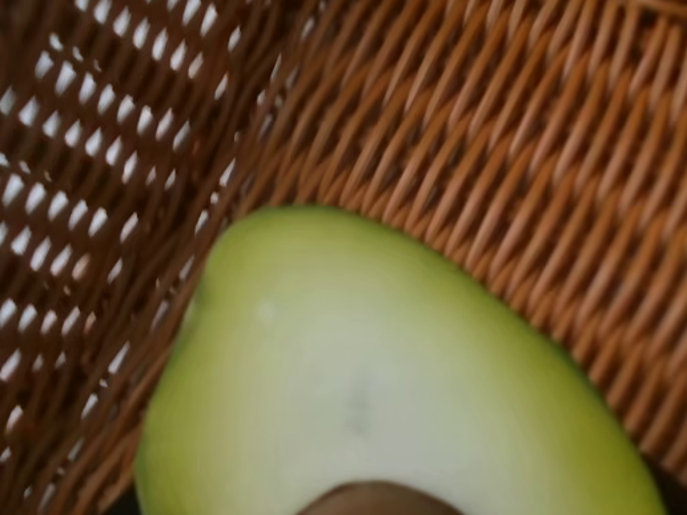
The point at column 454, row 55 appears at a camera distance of 0.19 m.
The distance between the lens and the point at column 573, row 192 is 0.18 m.
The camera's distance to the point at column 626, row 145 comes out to 0.18 m.
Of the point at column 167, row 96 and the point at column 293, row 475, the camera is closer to the point at column 293, row 475.
